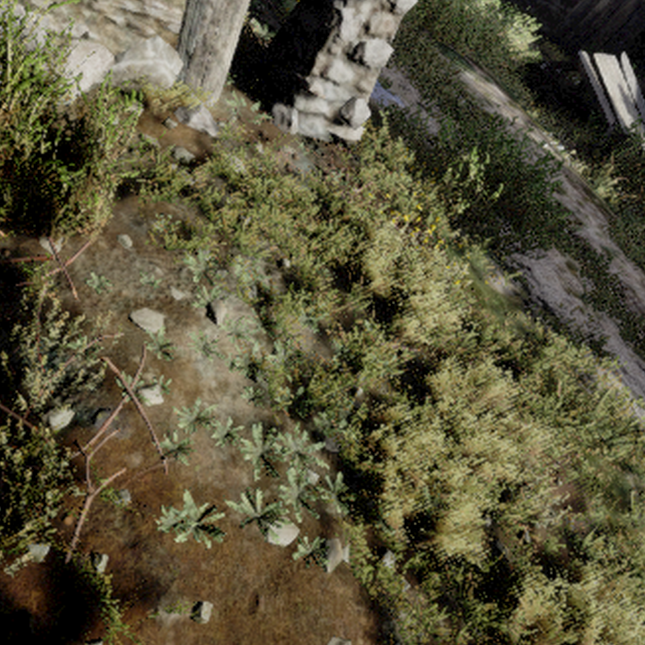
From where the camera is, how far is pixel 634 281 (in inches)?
268

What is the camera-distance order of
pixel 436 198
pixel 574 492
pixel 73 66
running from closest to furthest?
pixel 73 66 → pixel 574 492 → pixel 436 198

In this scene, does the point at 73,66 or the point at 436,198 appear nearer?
the point at 73,66

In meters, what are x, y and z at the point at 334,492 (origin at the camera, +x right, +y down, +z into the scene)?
(0.05, 0.77, 2.90)

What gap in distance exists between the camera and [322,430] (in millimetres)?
3021

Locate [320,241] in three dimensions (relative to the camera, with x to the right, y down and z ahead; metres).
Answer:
(-0.02, -0.52, 4.07)

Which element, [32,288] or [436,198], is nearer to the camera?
[32,288]

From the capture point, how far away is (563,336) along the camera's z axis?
4.77m

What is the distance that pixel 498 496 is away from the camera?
3352 millimetres

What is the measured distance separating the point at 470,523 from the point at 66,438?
6.38 ft

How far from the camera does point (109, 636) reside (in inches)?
77.3

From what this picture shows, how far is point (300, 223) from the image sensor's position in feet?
13.1

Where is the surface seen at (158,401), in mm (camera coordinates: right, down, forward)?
(-703, 336, 2651)

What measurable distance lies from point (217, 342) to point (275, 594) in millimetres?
1188

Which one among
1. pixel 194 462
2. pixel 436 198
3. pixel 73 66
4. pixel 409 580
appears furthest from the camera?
pixel 436 198

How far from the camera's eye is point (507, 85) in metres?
9.05

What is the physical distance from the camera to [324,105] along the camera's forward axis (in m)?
4.87

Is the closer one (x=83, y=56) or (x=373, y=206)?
(x=83, y=56)

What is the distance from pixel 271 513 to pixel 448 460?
1.06 meters

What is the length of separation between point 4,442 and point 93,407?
0.42 meters

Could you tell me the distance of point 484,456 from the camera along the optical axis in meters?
3.54

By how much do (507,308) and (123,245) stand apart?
9.86 ft

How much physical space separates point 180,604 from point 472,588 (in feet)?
4.48
